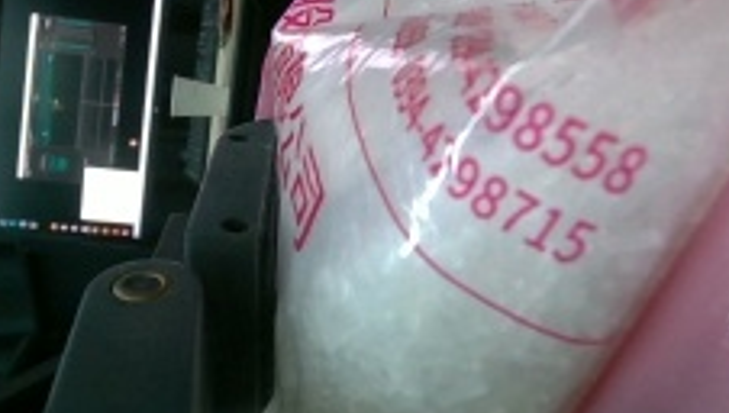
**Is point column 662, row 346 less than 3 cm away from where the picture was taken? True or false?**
false

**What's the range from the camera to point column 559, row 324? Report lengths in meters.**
0.065 m

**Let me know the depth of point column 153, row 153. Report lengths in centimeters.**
159.2 cm

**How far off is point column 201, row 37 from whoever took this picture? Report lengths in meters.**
1.511 m

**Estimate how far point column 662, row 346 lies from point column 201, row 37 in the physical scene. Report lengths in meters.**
1.547 m

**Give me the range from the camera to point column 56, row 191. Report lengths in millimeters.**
1558 mm

